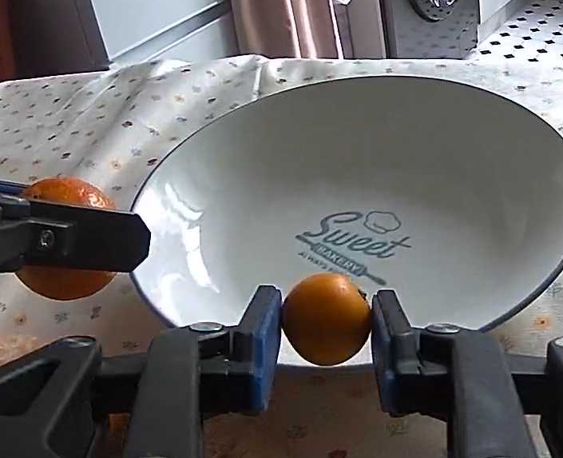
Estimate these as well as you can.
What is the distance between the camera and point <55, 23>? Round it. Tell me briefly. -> 103cm from the camera.
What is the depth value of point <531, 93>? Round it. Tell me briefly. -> That's 36cm.
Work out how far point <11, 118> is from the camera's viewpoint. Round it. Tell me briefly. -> It's about 50cm away.
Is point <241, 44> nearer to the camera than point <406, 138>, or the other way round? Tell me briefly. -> Point <406, 138> sits closer.
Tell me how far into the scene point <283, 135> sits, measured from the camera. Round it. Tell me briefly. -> Close to 33cm.
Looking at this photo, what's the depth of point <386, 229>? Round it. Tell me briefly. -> It's about 28cm away.
